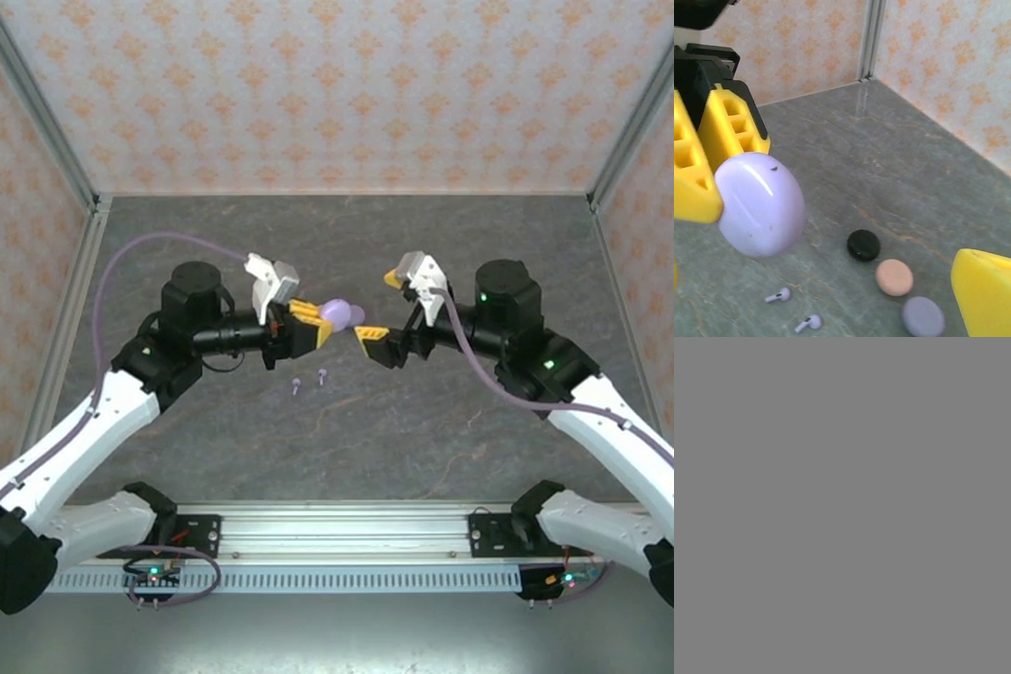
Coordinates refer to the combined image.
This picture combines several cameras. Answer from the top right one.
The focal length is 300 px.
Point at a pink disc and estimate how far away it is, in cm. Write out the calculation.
Position in the image: (894, 277)
Endpoints: (876, 278), (913, 278)
Size in the image = 913 - 876 = 37 px
True size ≈ 5.0 cm
Depth = focal length × true size / size in the image = 300 × 5.0 / 37 = 40.5 cm
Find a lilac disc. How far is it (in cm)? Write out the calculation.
Position in the image: (923, 316)
Endpoints: (902, 316), (944, 316)
Size in the image = 944 - 902 = 42 px
True size ≈ 5.1 cm
Depth = focal length × true size / size in the image = 300 × 5.1 / 42 = 36.4 cm
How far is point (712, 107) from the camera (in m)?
0.158
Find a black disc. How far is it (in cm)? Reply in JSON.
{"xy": [863, 244], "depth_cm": 43.6}
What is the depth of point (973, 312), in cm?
8.4
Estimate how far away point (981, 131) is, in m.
0.639
